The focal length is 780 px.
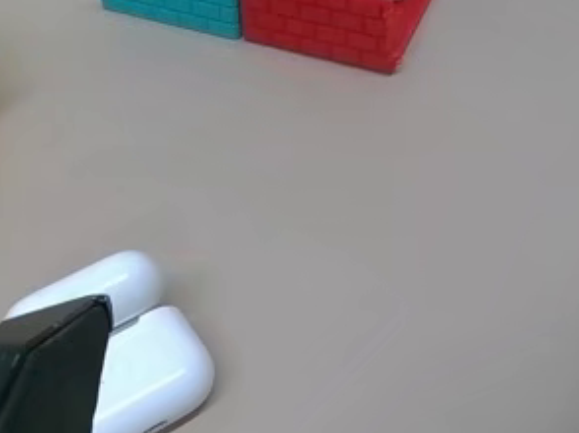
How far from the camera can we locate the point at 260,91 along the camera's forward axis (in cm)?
31.3

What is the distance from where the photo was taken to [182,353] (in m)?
0.218

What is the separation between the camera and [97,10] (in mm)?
355

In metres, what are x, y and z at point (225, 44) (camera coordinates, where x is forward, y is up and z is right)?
(0.335, 0.072, -0.027)

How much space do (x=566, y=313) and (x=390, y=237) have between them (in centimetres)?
6.1

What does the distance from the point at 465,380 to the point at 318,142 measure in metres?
0.109

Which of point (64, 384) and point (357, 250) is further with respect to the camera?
point (357, 250)

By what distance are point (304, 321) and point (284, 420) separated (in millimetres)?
34

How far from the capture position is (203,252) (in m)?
0.260

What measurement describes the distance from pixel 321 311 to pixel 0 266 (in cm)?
10.8

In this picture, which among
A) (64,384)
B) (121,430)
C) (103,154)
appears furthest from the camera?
(103,154)

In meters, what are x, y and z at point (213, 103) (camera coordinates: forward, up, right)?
(0.310, 0.044, -0.029)

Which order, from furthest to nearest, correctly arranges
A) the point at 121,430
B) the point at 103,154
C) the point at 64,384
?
1. the point at 103,154
2. the point at 121,430
3. the point at 64,384

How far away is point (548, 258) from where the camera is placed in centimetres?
25.5

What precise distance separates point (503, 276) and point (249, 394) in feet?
0.298

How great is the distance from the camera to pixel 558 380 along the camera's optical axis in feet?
0.739

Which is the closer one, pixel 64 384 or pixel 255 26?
pixel 64 384

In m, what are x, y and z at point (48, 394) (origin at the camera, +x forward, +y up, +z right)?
(0.077, -0.018, -0.024)

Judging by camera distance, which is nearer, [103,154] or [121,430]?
[121,430]

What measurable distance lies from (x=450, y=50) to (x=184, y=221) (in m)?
0.137

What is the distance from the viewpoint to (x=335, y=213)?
0.269 meters

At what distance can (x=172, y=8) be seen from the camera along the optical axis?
34.5 cm

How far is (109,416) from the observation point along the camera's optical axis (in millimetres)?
206
